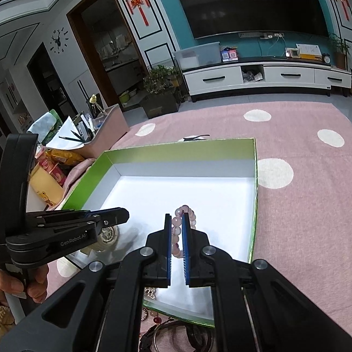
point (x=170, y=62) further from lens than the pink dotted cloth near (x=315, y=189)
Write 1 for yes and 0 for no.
1
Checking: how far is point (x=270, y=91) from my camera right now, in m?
Around 1.386 metres.
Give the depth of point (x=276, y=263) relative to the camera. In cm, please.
The depth is 14.2 centimetres.
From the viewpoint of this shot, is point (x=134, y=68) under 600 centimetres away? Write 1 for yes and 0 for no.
1
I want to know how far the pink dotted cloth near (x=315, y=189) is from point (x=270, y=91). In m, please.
1.699 metres
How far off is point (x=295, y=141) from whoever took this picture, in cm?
Maybe 26.0 centimetres.
